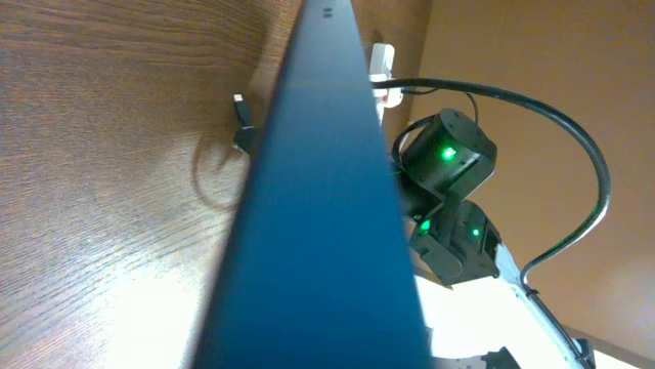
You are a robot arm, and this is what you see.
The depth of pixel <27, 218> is 0.19 meters.
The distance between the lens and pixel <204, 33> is 0.26 meters.
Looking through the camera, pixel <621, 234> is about 0.80 meters away.
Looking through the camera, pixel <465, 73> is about 0.89 meters away.
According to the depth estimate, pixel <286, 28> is 0.36 meters from the camera.
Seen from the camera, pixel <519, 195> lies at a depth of 0.87 meters.
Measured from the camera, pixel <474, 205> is 0.36 meters away.
